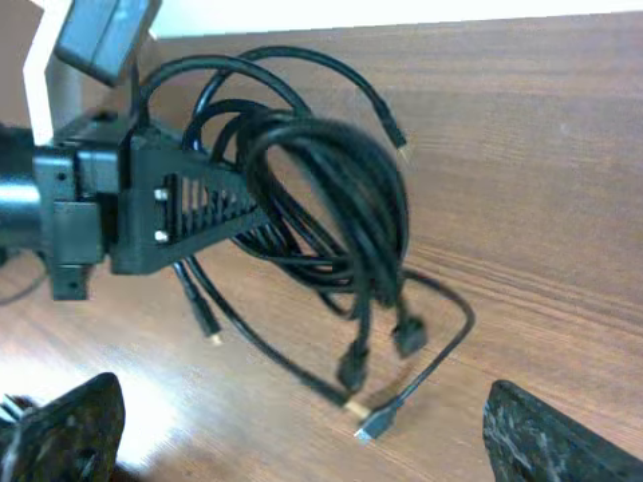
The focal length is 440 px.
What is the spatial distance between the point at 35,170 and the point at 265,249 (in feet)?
0.377

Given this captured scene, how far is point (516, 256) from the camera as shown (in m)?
0.435

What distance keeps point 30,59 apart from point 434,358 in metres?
0.379

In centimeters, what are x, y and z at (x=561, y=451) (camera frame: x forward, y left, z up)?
(7.0, -3.9, -3.4)

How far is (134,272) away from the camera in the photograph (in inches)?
7.88

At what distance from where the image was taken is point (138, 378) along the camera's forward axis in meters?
0.524

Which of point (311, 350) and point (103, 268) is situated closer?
point (311, 350)

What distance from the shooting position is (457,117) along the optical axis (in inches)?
21.86

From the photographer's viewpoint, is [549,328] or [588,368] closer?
[588,368]

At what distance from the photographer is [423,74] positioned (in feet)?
2.025

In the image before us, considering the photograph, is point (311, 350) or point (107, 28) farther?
point (311, 350)

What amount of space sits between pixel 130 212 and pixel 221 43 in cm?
79.9

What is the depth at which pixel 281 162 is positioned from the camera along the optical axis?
2.014 feet

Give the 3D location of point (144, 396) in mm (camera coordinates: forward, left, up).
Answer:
(507, 211, -185)

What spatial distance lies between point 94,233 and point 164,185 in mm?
37

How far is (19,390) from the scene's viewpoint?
1.920 feet

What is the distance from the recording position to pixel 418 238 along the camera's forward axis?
1.590ft

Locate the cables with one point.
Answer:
(338, 202)
